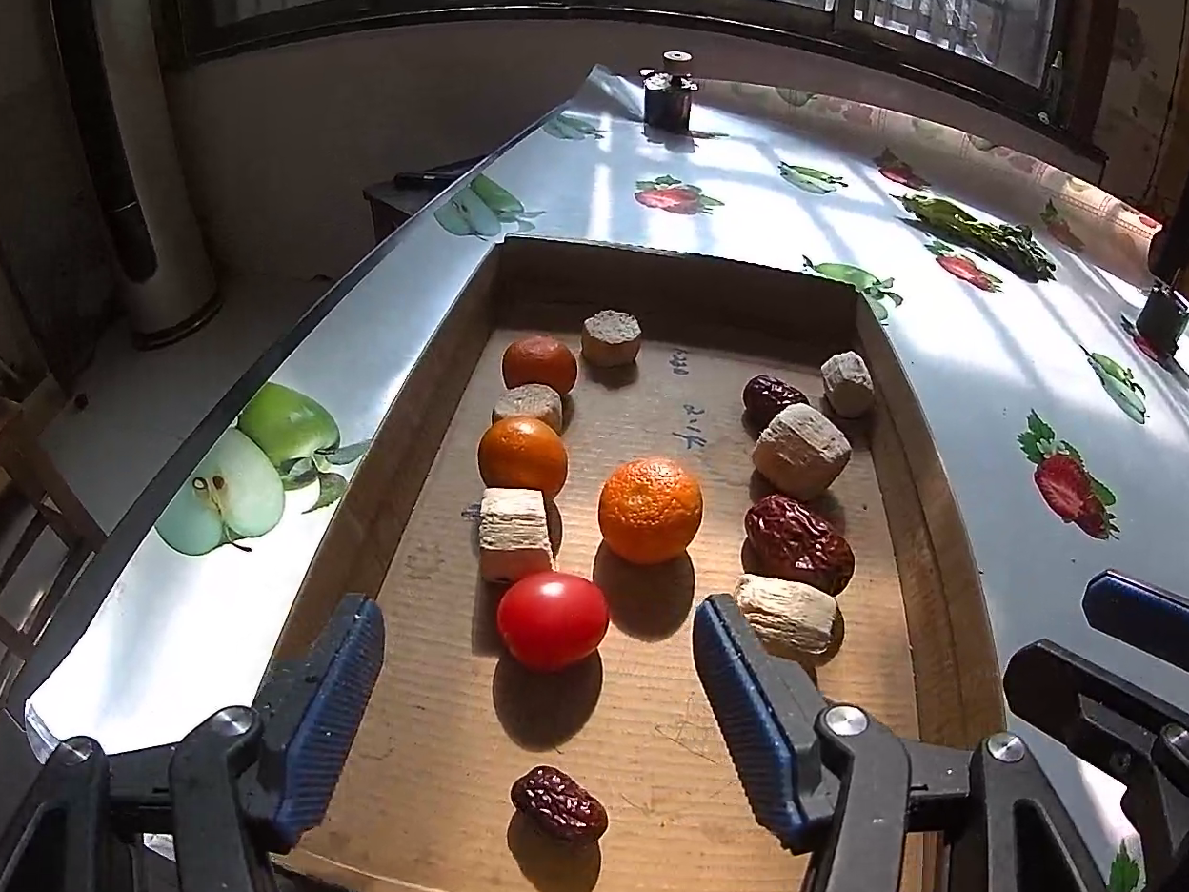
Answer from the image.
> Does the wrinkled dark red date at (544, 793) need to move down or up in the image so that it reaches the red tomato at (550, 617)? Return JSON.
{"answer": "up"}
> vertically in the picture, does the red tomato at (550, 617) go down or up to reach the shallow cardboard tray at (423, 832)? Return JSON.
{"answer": "down"}
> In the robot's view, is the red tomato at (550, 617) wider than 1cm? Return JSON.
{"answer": true}
